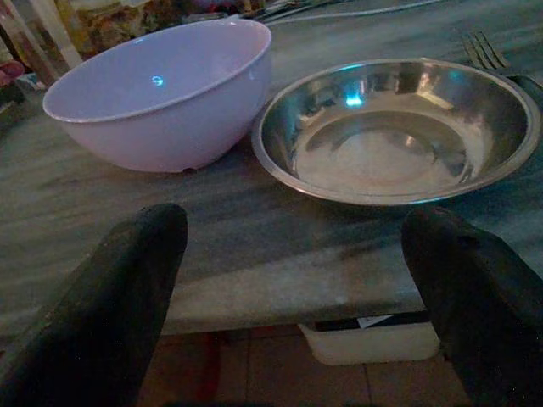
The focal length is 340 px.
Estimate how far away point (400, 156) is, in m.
0.21
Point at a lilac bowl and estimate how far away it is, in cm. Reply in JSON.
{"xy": [161, 82], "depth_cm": 28.5}
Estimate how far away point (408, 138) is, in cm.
21.7
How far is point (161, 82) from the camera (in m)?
0.28
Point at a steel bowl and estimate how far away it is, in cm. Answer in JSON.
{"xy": [383, 131], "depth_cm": 22.6}
